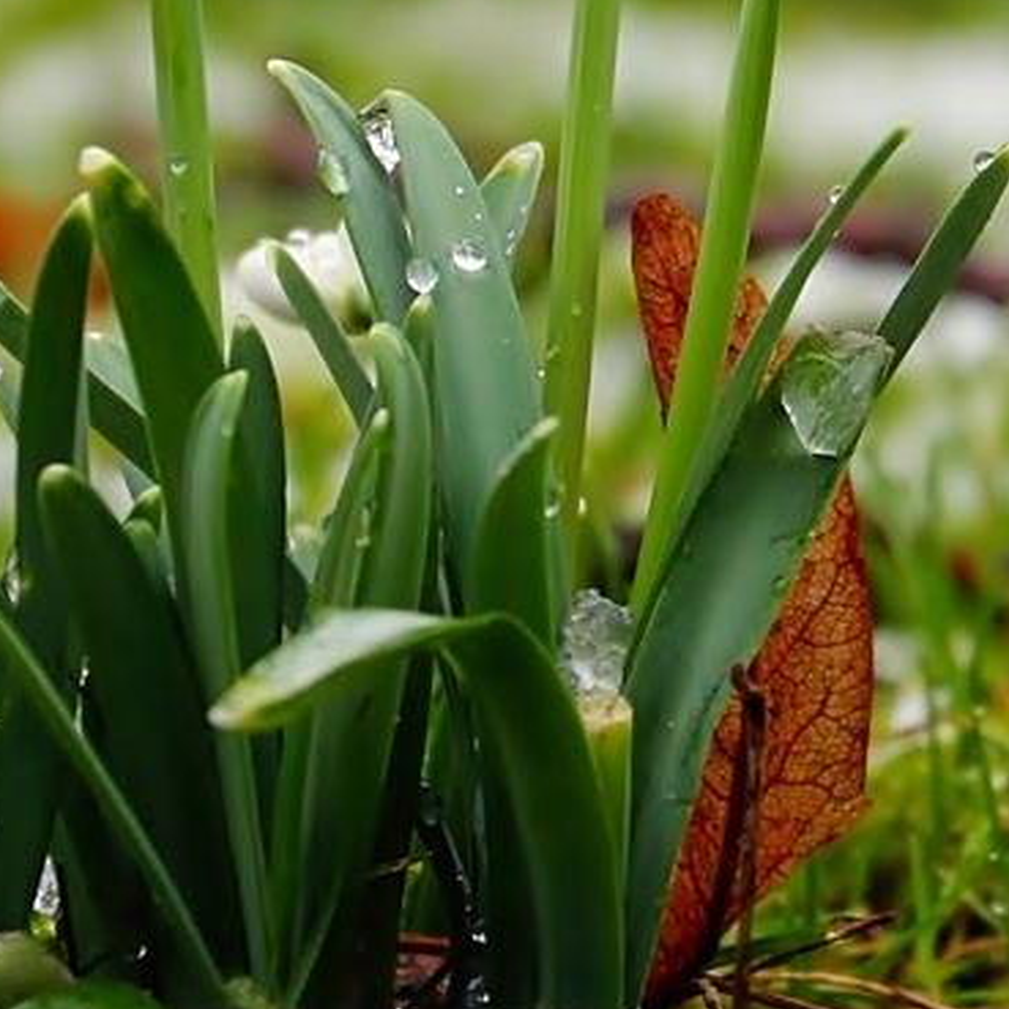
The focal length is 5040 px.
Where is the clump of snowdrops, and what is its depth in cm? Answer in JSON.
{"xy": [162, 493], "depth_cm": 25.9}
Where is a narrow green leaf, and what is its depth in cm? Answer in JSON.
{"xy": [39, 592], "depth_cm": 25.8}
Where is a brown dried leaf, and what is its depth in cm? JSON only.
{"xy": [783, 668], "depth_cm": 27.3}
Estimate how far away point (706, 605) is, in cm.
25.9
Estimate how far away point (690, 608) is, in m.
0.260
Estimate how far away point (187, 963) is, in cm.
25.6
